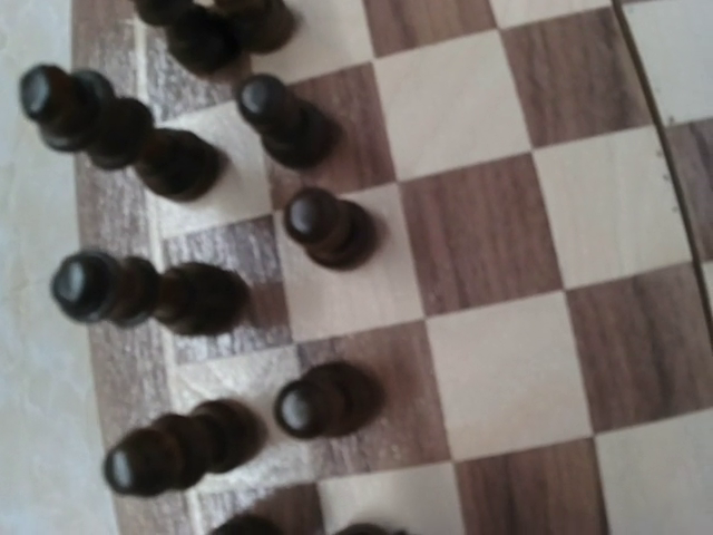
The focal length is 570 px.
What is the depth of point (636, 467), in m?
0.10
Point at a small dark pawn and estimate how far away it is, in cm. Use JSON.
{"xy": [298, 134], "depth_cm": 11.8}
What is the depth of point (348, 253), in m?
0.12
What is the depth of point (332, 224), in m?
0.10
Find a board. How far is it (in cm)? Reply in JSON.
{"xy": [524, 314], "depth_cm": 11.4}
